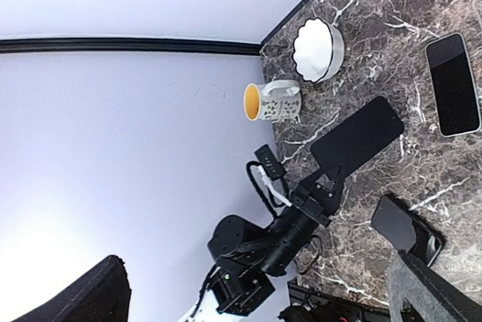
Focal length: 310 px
How far to the left or right of where the gripper is pointing is the phone at (454, 92) (cm)? Format: JSON Positive means right.
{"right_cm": 28.6}
How far forward, along the gripper's axis, is the phone at (454, 92) from the tips of the jaws (cm)? Format: JSON
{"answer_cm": 31.3}
